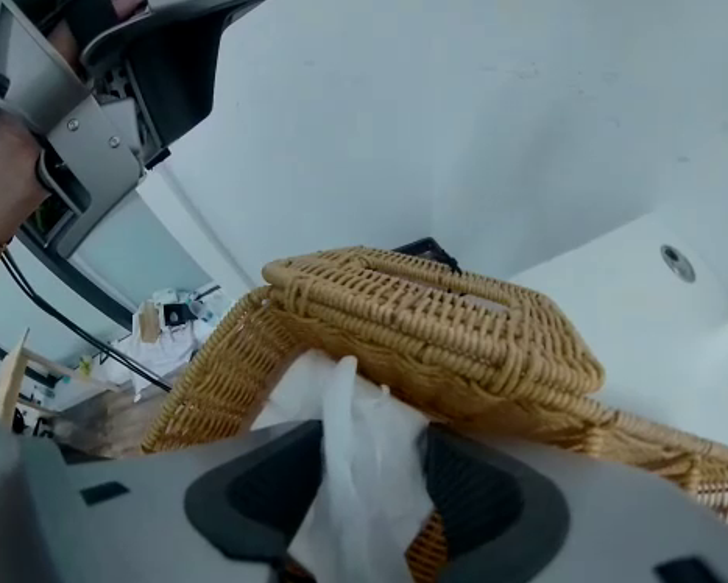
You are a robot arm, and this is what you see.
- camera-nearest of the spot at pixel (320, 276) and the spot at pixel (574, 304): The spot at pixel (320, 276)
- depth at the spot at pixel (257, 243): 97 centimeters
- the open wicker tissue box located at (195, 388) / the spot at pixel (257, 243) distance: 98 centimeters
- direct distance the spot at pixel (574, 304)–the spot at pixel (320, 276): 23 centimeters
- the open wicker tissue box located at (195, 388) z distance from camera: 11 centimeters
- closer to camera (the spot at pixel (169, 300) vs the spot at pixel (396, 343)): The spot at pixel (396, 343)
